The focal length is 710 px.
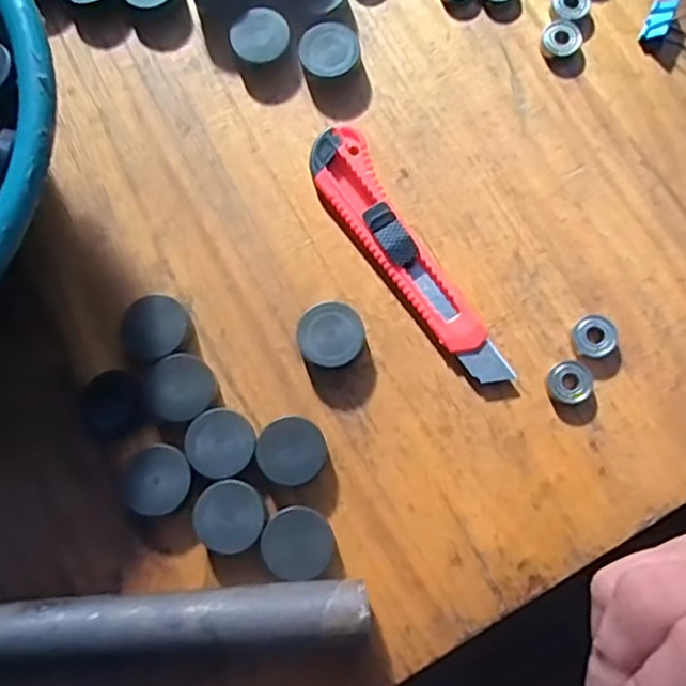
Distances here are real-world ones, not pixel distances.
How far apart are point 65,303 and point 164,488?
111 mm

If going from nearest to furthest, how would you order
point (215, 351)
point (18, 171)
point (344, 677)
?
1. point (18, 171)
2. point (344, 677)
3. point (215, 351)

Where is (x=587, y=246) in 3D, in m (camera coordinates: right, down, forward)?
(0.127, -0.050, 0.368)

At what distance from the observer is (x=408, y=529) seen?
33.6cm

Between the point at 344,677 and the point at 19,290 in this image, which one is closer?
the point at 344,677

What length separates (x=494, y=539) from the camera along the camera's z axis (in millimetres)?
335

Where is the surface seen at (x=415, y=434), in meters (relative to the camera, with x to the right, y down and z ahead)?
(0.035, 0.045, 0.347)

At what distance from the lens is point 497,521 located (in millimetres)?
337

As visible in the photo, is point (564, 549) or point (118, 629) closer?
point (118, 629)

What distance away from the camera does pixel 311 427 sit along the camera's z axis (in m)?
0.340

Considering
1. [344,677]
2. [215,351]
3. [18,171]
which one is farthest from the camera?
[215,351]

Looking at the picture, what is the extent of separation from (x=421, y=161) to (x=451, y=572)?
0.211 m

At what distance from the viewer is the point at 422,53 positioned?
39.7 centimetres

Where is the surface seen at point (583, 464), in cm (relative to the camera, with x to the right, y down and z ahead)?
(11.6, 5.8, 34.0)

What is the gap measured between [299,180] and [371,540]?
0.190 meters

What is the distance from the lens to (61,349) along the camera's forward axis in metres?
0.359

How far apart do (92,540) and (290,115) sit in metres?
0.243

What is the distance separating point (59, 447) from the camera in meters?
0.350

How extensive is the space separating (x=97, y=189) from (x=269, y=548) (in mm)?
210

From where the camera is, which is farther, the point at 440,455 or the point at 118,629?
the point at 440,455

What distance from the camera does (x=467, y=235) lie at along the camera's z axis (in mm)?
369

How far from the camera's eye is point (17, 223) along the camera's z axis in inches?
11.36

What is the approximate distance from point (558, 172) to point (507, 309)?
0.082 m
